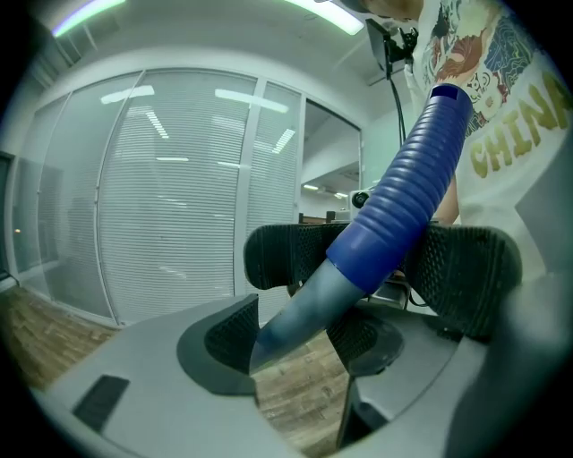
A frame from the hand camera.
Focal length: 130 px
Prompt: how far away is pixel (300, 153) from the camera in this shot
In mm, please.
Response: 1206

Prompt: What's the z-distance of pixel (199, 301) from the camera? In mm, please.
Response: 951

Prompt: Estimate the camera's range to pixel (294, 109). In mm, please.
Response: 1127

Prompt: What is the Euclidean distance between pixel (294, 109) and pixel (230, 226)? In mm, please.
Response: 1329

Prompt: Give me the direct distance from pixel (300, 153) to pixel (200, 191). In mm, please.
Response: 954

